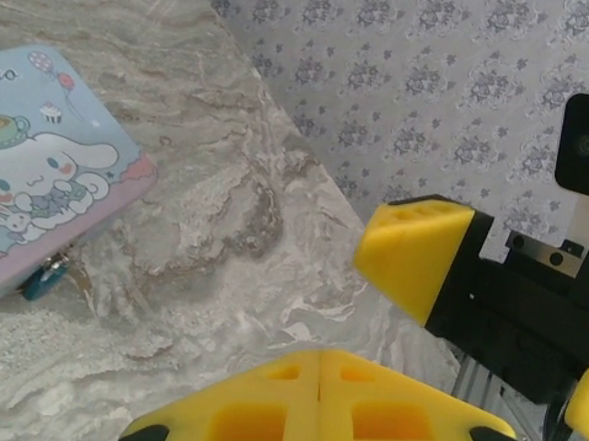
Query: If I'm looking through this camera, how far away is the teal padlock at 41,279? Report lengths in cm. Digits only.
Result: 31.6
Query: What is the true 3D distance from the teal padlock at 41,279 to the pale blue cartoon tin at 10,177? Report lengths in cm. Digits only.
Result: 7.4
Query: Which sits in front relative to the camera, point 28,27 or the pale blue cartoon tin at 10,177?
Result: pale blue cartoon tin at 10,177
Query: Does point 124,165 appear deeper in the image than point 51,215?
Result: yes
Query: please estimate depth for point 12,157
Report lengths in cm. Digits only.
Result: 28.4
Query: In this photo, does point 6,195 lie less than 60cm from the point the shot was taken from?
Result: yes
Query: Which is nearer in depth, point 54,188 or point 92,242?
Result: point 54,188
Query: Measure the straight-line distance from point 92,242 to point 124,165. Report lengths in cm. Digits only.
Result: 8.2
